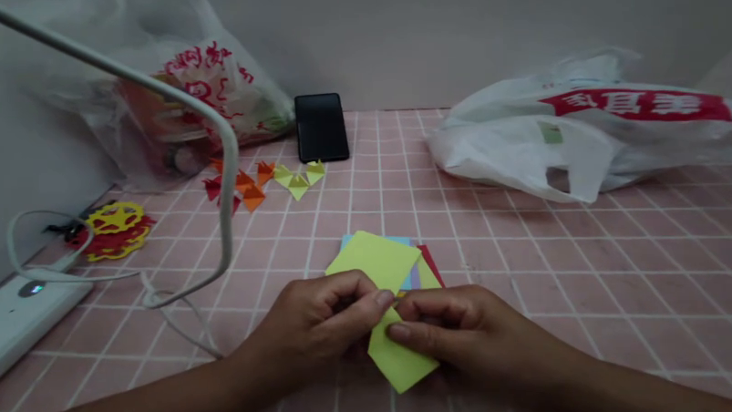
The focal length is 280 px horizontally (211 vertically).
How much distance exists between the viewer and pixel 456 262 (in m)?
0.299

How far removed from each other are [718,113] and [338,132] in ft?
1.332

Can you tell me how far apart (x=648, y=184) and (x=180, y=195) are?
2.033ft

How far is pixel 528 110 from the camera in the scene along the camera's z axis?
1.197 feet

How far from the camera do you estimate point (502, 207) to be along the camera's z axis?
13.88 inches

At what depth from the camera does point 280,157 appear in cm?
43.8

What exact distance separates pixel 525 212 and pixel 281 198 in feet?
0.993

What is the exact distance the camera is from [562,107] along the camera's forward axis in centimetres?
34.7

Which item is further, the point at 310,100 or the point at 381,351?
the point at 310,100

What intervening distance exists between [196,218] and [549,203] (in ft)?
1.436

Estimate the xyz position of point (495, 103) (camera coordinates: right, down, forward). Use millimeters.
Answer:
(178, -188, 385)

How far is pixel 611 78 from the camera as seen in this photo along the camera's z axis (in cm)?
43.8

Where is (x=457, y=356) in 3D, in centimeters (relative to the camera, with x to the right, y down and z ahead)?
(5.4, 11.9, 18.4)

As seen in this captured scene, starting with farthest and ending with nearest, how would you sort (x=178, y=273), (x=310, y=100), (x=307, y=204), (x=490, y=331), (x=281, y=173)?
(x=310, y=100) → (x=281, y=173) → (x=307, y=204) → (x=178, y=273) → (x=490, y=331)

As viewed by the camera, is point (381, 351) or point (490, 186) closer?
point (381, 351)

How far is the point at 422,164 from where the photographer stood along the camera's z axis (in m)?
0.413

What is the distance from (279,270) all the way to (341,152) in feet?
0.781

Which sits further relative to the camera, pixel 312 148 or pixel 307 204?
pixel 312 148

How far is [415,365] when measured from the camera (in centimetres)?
20.3

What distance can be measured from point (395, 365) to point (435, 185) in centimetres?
26.4

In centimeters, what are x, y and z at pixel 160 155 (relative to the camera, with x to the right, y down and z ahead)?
(-27.2, -8.8, 35.6)

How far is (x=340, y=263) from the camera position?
11.46 inches

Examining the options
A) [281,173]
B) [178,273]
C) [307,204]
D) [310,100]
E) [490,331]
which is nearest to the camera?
[490,331]
